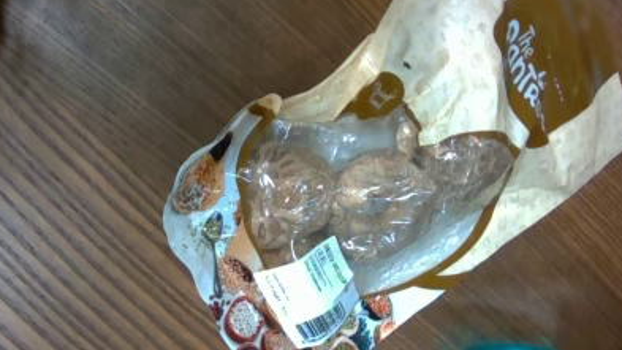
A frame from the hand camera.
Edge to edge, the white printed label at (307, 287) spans 36 mm.
